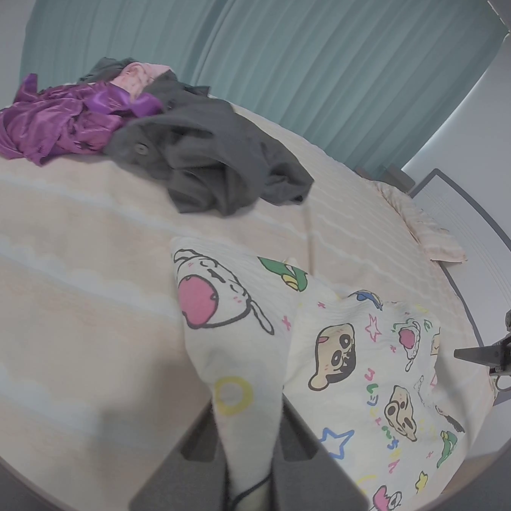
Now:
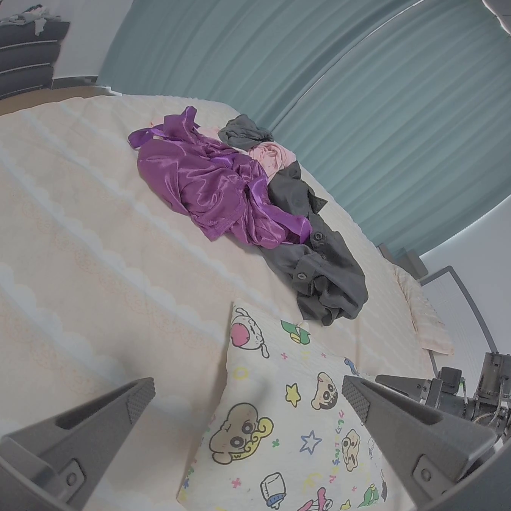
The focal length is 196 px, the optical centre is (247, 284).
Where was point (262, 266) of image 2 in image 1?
[107, 168]
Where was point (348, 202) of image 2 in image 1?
[305, 130]
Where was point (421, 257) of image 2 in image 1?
[403, 169]
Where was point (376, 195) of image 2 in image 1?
[332, 113]
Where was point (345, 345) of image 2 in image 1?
[282, 243]
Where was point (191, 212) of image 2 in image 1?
[23, 152]
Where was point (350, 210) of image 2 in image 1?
[308, 136]
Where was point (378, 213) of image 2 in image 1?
[341, 133]
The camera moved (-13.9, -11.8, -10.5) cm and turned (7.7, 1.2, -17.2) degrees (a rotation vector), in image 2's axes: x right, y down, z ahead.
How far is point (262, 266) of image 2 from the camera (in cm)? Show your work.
Same point in image 1: (107, 168)
Lens distortion: too large to triangulate
Depth ≈ 29.0 cm
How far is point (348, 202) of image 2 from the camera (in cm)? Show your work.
Same point in image 1: (305, 130)
Lens distortion: too large to triangulate
Depth ≈ 138.3 cm
